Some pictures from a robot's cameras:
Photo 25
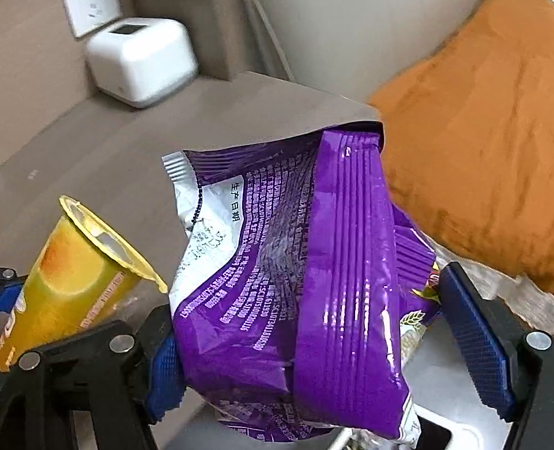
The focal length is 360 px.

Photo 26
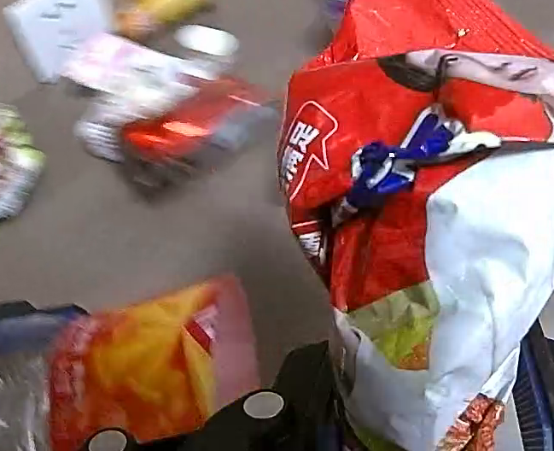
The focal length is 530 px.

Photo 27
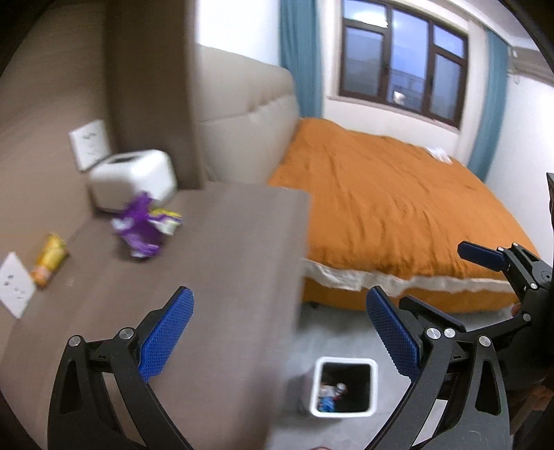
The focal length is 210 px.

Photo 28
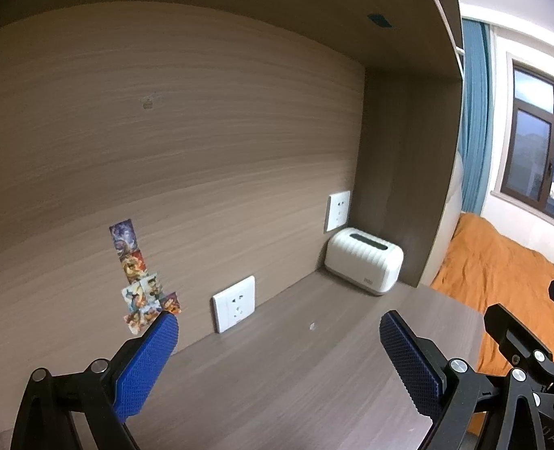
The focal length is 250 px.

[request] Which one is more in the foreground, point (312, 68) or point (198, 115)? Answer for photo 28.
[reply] Point (198, 115).
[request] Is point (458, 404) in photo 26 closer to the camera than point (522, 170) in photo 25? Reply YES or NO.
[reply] YES.
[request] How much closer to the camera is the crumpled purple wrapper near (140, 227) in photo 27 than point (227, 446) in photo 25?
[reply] 61.9cm.
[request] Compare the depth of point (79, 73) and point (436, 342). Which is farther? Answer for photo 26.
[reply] Point (79, 73).
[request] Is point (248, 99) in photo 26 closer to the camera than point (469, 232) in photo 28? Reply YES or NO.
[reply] YES.
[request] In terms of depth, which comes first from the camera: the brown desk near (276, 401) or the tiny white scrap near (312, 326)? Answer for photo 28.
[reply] The brown desk.
